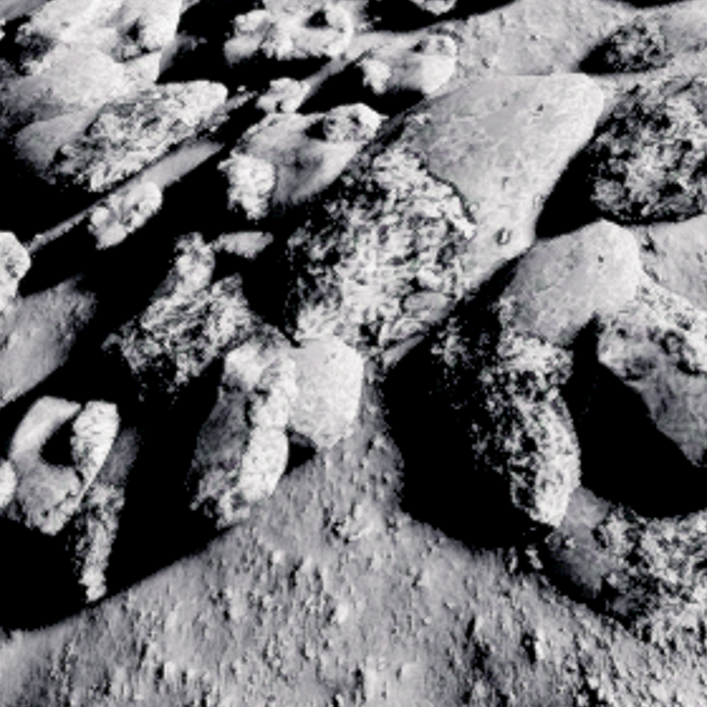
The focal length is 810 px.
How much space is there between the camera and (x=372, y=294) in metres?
5.35

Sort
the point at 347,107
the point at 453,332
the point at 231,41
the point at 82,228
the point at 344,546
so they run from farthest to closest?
the point at 231,41
the point at 82,228
the point at 347,107
the point at 453,332
the point at 344,546

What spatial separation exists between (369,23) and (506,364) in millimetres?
4800

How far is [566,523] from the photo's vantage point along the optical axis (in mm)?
4150

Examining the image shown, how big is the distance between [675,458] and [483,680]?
1.35 meters

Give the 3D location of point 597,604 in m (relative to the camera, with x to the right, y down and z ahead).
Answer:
(1.16, 1.16, 3.92)

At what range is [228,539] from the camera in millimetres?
5147

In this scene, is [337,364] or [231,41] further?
[231,41]

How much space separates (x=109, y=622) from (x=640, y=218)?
3.92 meters

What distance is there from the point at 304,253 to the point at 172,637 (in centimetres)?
233

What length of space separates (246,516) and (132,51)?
5498mm

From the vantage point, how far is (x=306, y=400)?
202 inches

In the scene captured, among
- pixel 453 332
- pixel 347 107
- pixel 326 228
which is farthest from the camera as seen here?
pixel 347 107

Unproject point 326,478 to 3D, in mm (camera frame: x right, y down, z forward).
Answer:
(-108, 681, 5045)

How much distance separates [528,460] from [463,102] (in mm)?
2992

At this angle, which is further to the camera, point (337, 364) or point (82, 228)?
point (82, 228)

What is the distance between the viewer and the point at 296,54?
7.54 m

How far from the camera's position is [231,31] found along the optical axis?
807cm

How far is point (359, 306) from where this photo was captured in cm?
534

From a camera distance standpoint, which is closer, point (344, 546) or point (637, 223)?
point (344, 546)

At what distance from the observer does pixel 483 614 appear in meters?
4.15

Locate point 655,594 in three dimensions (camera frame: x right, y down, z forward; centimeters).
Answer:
(141, 110, 380)

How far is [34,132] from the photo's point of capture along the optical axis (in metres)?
8.03
